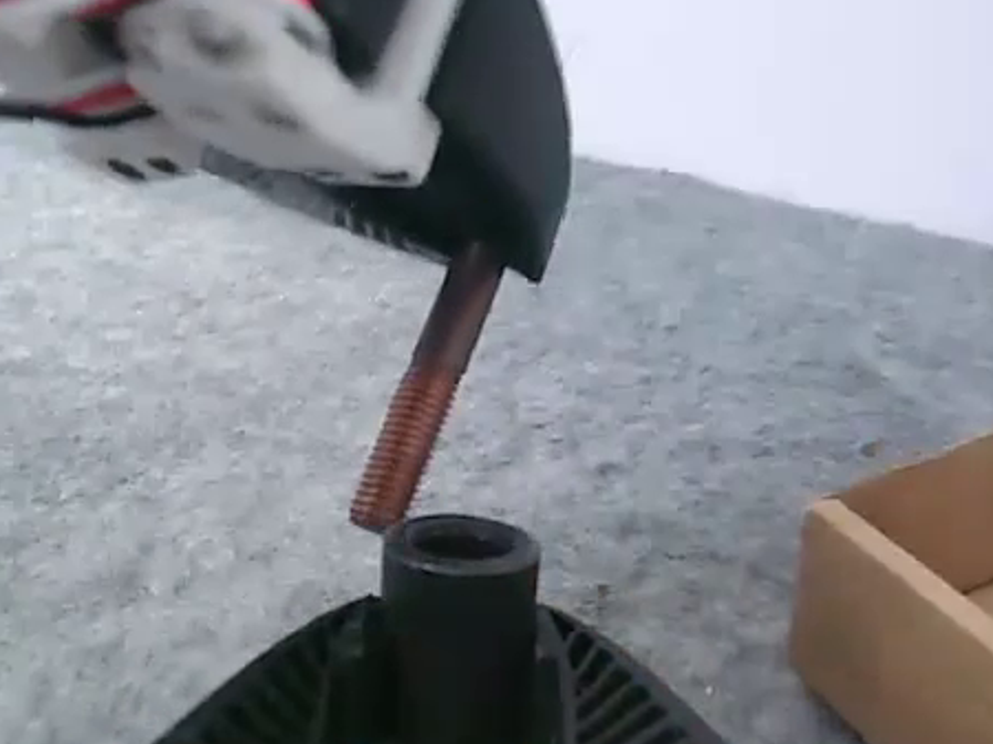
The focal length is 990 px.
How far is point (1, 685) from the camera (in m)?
0.20
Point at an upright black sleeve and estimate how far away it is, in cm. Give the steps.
Location: (460, 667)
Edges: (396, 678), (534, 685)
Apparent size = sqrt((534 - 396)^2 + (685 - 678)^2) = 138 px
Physical size ≈ 1.7 cm
Depth = focal length * physical size / apparent size = 990 * 1.7 / 138 = 12.2 cm
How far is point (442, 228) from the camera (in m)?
0.15
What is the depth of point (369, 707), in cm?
11.6
